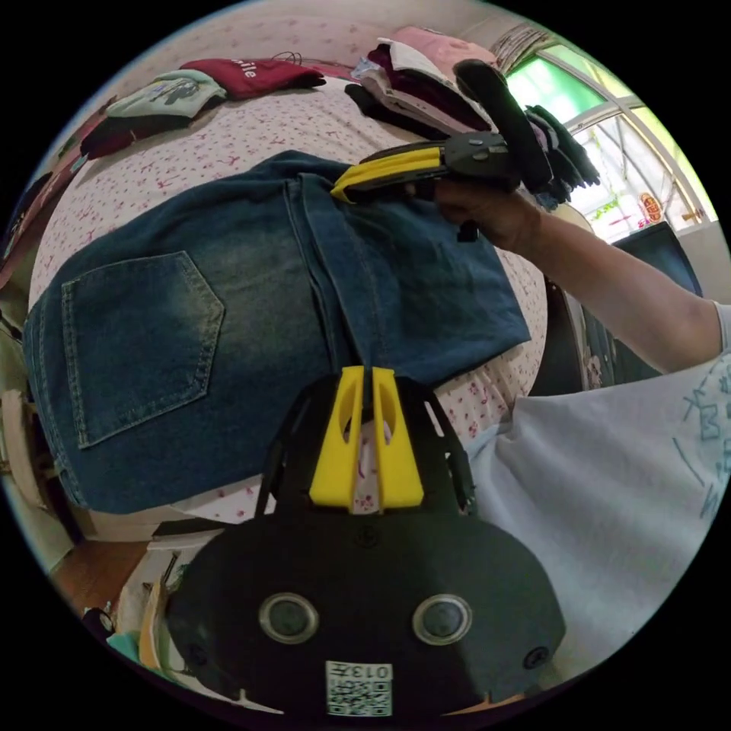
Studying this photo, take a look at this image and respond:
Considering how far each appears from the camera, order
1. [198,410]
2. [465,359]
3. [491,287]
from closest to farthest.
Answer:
1. [198,410]
2. [465,359]
3. [491,287]

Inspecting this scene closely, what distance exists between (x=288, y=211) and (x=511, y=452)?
1.477ft

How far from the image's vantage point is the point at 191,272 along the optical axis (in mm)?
159

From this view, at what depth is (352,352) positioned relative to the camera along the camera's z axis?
21.7 centimetres

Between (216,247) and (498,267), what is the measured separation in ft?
1.501

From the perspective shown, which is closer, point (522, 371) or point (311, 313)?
point (311, 313)

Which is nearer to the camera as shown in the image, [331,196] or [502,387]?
[331,196]

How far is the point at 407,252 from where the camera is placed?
0.248 meters

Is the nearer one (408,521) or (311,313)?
(408,521)

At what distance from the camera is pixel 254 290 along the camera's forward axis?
0.189 meters

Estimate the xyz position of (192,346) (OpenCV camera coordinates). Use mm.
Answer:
(-160, -23, 155)

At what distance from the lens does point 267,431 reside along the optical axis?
0.587 ft

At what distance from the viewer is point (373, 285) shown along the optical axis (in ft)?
0.755

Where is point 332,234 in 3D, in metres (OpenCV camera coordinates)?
(-0.041, -0.158, 0.215)

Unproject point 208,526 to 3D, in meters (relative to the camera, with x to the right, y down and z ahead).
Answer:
(-0.163, 0.157, 0.145)

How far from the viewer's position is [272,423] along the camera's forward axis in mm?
182

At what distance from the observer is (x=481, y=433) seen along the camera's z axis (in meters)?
0.304

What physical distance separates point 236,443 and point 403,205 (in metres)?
0.357

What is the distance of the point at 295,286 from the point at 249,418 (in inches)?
5.47

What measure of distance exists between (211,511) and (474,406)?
0.365 meters

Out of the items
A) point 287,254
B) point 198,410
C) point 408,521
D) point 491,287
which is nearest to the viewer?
point 408,521

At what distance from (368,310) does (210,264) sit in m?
0.177

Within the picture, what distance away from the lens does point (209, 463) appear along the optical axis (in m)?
0.147
